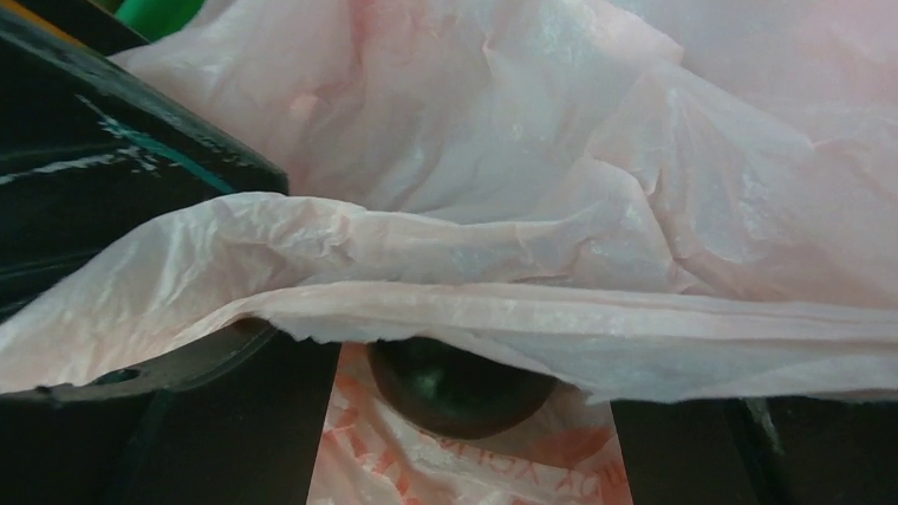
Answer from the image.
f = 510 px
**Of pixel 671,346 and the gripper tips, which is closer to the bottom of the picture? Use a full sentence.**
Pixel 671,346 is nearer the bottom of the picture than the gripper tips.

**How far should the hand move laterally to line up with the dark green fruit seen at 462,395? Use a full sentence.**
Seen from the wrist camera, the dark green fruit seen at 462,395 is offset from the fingertips by 0.001 m to the left.

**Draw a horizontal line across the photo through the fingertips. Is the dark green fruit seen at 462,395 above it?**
No.

